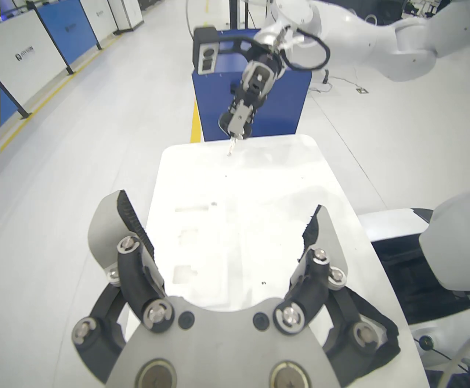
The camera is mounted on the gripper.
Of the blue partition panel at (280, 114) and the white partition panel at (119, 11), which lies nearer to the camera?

blue partition panel

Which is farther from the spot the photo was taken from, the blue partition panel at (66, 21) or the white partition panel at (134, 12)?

white partition panel

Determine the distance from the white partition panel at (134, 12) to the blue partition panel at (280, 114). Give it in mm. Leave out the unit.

6613

